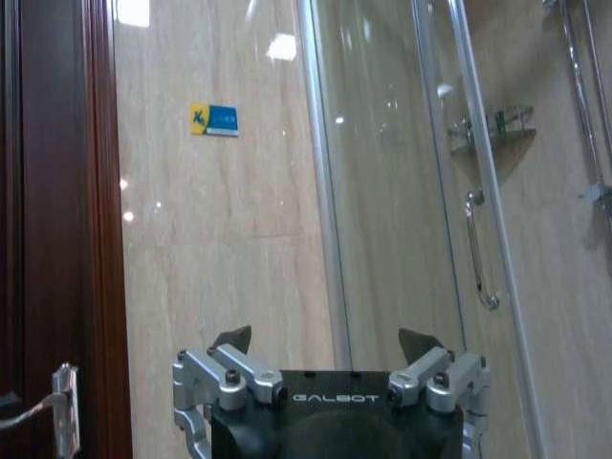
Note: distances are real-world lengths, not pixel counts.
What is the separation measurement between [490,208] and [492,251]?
5.6cm

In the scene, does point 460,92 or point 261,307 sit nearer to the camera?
point 460,92

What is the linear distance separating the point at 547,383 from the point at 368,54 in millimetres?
1133

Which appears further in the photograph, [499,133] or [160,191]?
[499,133]

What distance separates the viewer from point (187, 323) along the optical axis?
716mm

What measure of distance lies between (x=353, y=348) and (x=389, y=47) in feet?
1.936

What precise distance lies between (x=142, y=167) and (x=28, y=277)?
297mm

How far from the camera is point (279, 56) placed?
0.939 metres

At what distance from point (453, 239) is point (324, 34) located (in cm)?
66.7

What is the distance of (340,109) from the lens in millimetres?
937

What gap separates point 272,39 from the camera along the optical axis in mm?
936

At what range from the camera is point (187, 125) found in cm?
78.5

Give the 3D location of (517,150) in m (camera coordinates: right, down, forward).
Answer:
(0.832, -0.239, 1.257)

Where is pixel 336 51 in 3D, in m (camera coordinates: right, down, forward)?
(0.074, -0.409, 0.953)

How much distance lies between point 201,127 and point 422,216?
1.855 feet

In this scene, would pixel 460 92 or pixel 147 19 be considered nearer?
pixel 460 92

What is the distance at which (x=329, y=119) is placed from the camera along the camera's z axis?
0.961m

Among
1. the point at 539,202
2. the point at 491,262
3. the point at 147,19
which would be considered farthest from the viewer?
the point at 539,202

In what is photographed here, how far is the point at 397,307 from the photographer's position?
725 millimetres

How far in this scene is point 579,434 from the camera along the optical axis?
1093 mm

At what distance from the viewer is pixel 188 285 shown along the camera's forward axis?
72.9 cm

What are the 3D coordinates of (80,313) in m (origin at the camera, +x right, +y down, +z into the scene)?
(-0.526, 0.143, 0.701)

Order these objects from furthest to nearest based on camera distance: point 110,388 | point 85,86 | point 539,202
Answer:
1. point 539,202
2. point 85,86
3. point 110,388
